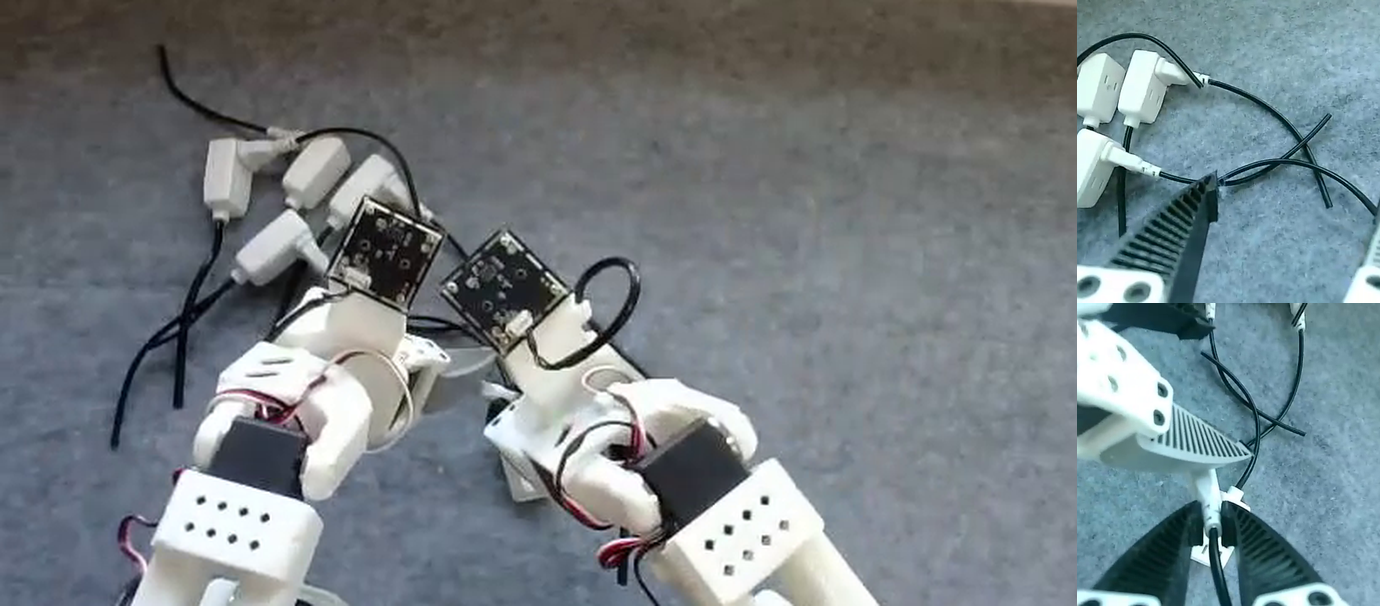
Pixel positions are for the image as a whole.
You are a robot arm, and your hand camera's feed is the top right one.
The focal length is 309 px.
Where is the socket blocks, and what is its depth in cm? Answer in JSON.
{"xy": [1096, 87], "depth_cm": 21.6}
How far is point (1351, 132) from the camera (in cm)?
19.3
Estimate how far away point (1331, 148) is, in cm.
19.2
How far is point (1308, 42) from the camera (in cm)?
21.3
